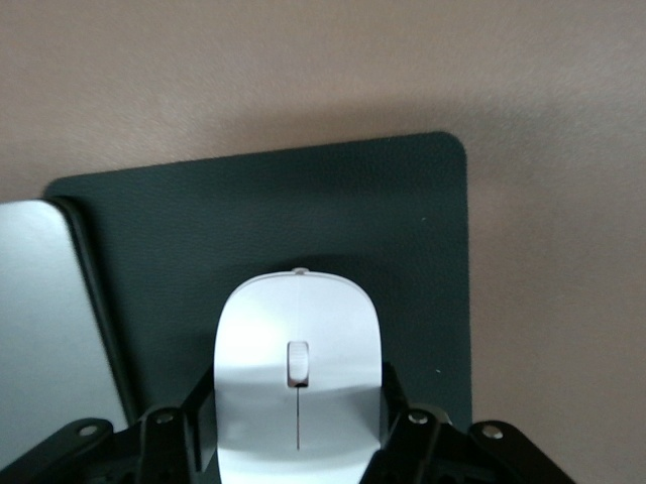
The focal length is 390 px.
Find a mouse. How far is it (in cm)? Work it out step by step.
Location: (297, 355)
Edges: (214, 376), (381, 376)
Apparent size = 381 - 214 = 167 px
Actual size ≈ 5.8 cm
Depth = focal length × actual size / apparent size = 390 × 5.8 / 167 = 13.5 cm
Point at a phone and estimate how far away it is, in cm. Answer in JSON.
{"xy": [64, 368], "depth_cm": 15.3}
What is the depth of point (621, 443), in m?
0.188
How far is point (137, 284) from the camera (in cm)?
15.8
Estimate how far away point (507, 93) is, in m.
0.148
